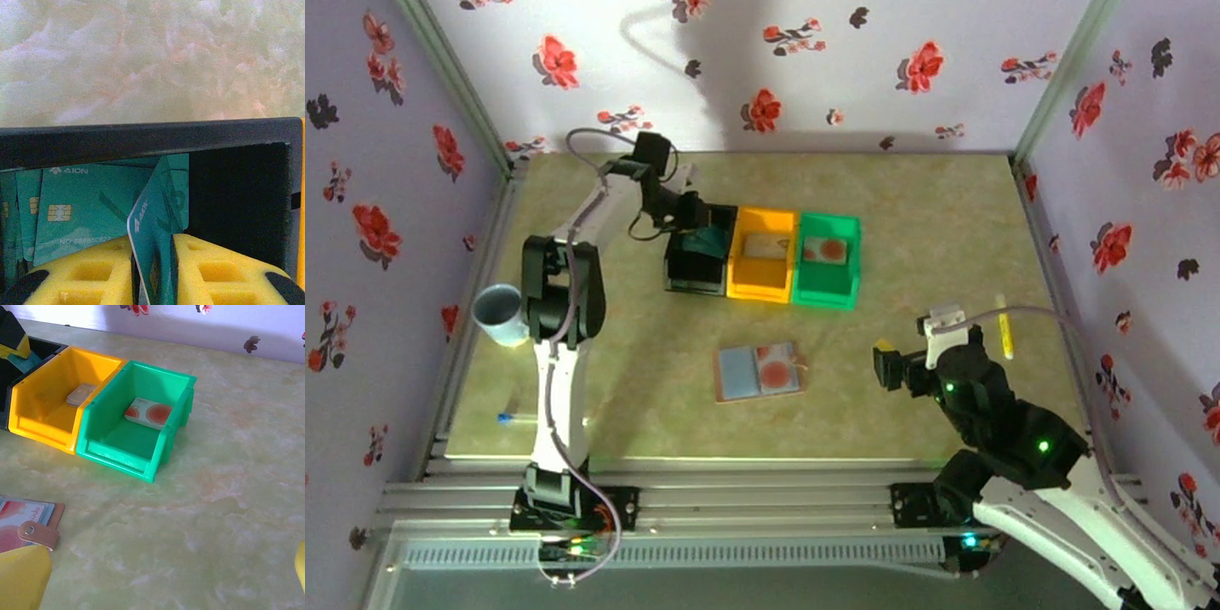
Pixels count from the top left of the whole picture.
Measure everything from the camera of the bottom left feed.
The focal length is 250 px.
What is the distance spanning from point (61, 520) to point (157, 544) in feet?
0.423

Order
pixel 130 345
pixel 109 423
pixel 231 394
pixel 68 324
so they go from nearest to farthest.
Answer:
pixel 109 423 < pixel 231 394 < pixel 130 345 < pixel 68 324

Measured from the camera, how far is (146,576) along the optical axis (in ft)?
0.928

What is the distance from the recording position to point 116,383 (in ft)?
1.248

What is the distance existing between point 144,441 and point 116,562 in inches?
7.51

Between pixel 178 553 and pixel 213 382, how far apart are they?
0.365 metres

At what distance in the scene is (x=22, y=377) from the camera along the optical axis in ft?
1.279

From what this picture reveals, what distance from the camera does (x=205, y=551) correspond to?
0.299m

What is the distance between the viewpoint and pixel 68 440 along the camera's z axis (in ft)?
1.183

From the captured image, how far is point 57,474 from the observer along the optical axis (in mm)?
374

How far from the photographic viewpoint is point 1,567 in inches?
2.95

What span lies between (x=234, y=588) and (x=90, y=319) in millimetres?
680

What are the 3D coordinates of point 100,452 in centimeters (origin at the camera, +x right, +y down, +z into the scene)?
(-7.1, -0.7, 35.0)

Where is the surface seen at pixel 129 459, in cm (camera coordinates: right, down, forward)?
(-3.1, 0.2, 33.7)

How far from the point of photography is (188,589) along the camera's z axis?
273mm

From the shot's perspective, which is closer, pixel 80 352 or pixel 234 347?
pixel 80 352

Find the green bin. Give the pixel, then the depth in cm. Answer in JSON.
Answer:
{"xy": [112, 454], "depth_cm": 34.4}

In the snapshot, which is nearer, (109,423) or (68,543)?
(68,543)
